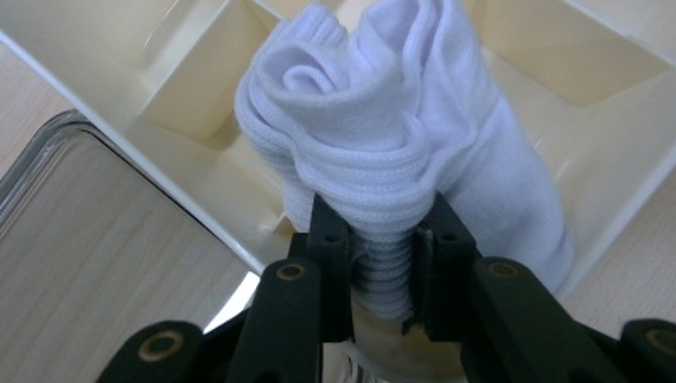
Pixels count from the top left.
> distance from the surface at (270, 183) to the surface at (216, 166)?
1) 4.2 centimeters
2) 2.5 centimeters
2
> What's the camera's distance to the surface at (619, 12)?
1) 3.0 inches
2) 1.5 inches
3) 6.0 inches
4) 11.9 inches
3
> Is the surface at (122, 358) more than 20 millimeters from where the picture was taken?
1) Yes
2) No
1
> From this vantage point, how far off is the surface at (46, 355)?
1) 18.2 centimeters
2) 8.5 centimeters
1
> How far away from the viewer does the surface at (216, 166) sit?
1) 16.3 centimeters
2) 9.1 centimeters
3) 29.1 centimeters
1
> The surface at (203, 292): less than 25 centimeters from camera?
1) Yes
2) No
1
